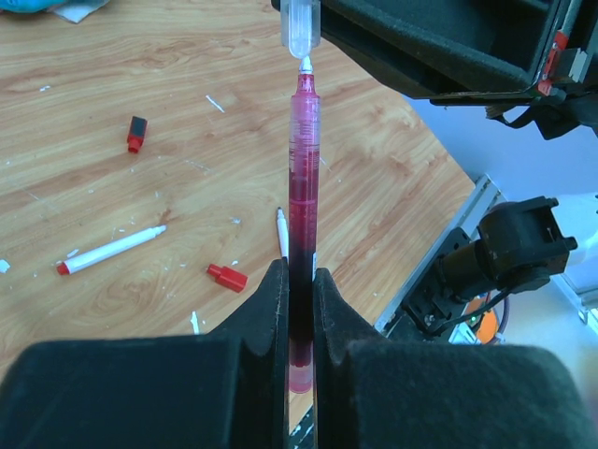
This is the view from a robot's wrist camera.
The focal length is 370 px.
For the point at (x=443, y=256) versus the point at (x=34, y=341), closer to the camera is the point at (x=34, y=341).
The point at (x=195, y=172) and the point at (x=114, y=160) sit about 7.1 cm from each other.
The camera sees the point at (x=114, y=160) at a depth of 31.0 cm.
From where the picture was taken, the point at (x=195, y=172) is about 34.9 cm away.
